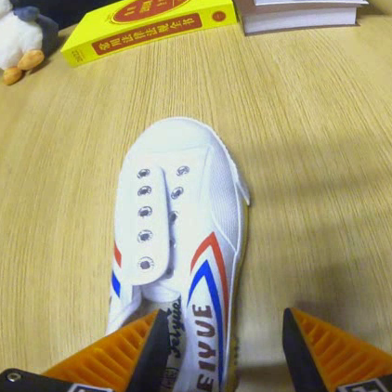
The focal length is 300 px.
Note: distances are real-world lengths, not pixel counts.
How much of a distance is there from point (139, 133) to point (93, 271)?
154 mm

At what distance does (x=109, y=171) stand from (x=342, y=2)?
14.35 inches

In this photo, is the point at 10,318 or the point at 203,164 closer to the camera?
the point at 203,164

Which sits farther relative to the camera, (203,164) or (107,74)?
(107,74)

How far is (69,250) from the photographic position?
245 millimetres

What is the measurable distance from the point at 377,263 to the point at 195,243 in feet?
0.404

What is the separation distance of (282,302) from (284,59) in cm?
27.7

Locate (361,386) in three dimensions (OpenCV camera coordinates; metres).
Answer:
(0.047, 0.065, 0.062)

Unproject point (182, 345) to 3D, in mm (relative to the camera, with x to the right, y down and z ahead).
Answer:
(-8, 86, 136)

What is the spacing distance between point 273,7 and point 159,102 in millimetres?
208

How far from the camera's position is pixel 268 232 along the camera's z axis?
20.7cm

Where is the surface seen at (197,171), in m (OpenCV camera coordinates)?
(0.001, -0.017, 0.188)

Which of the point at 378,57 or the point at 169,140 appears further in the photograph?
the point at 378,57

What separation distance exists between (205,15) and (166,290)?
387 mm

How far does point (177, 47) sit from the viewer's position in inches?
13.89

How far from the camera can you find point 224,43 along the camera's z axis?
332 millimetres

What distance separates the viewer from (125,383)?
0.084 meters

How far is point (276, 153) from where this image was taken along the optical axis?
23.5 centimetres

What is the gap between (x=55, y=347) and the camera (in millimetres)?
202

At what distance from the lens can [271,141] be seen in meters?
0.242

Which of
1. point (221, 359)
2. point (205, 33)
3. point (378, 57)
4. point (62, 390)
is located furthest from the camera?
point (205, 33)

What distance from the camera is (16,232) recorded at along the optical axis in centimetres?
27.4

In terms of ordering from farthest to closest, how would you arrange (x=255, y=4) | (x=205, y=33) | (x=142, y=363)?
(x=205, y=33) > (x=255, y=4) > (x=142, y=363)
